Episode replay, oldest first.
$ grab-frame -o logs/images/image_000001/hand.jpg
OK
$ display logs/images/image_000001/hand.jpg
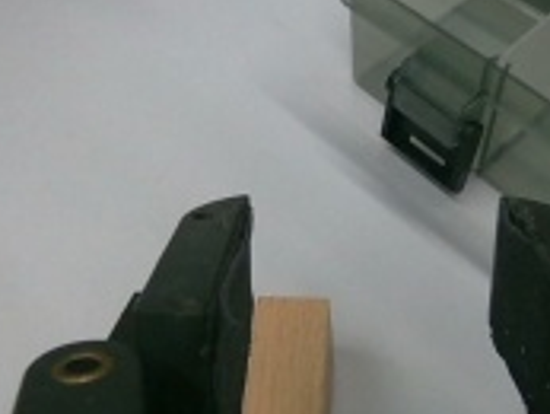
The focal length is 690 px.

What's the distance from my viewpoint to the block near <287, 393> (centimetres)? 13.0
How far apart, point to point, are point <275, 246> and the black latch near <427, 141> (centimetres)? 4.8
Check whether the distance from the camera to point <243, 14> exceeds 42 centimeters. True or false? False
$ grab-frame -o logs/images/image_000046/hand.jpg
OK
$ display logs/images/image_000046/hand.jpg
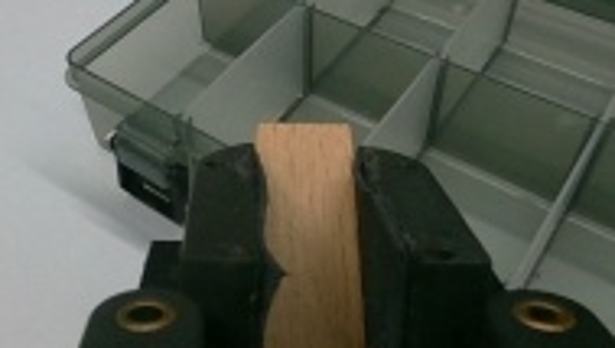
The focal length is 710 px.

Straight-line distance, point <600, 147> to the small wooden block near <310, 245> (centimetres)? 13.7
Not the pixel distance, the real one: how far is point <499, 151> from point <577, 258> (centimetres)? 3.9
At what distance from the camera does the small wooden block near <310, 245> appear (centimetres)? 9.3
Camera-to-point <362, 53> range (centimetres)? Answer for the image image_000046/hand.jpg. 23.0
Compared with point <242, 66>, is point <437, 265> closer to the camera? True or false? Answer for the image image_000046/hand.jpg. True
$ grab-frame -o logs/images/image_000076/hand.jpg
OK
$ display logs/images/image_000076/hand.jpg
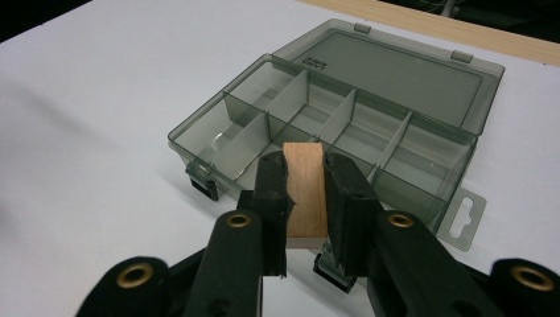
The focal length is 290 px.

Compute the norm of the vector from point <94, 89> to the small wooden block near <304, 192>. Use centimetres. 34.0
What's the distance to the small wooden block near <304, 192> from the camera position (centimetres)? 9.3
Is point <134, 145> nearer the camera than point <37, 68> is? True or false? True
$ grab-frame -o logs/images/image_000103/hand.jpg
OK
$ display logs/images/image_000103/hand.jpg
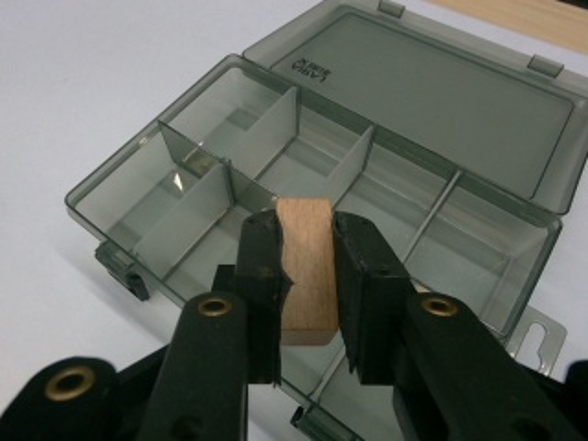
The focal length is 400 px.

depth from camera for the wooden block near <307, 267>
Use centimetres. 9.4
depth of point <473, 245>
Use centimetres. 22.1
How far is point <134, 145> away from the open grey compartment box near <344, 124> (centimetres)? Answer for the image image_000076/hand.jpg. 20.0
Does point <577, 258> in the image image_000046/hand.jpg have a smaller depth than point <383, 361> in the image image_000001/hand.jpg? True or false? False
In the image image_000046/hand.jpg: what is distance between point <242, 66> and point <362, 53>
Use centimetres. 4.2
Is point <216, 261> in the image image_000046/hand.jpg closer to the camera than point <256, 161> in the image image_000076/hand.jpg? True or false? True
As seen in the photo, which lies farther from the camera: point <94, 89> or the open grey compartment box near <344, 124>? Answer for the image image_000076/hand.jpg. point <94, 89>
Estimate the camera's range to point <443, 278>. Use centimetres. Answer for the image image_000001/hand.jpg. 16.8
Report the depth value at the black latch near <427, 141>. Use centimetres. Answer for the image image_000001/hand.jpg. 17.6
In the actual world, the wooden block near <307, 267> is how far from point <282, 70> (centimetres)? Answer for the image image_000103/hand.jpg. 20.6
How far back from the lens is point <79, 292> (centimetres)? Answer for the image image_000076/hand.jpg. 19.8
